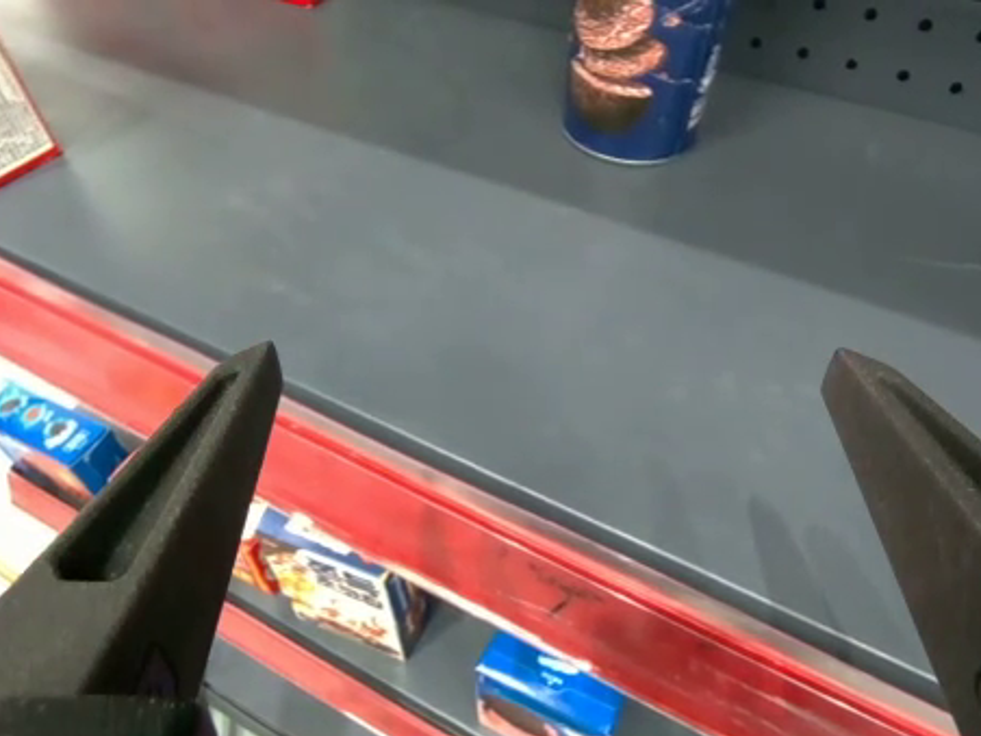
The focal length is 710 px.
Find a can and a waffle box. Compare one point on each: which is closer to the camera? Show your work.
Can: at (647, 42), depth ~ 32.2 cm
Waffle box: at (348, 595), depth ~ 53.7 cm
Compare the depths: 32.2 < 53.7
Closer: can
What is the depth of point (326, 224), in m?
0.340
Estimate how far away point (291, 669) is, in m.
0.618
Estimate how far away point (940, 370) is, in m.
0.297
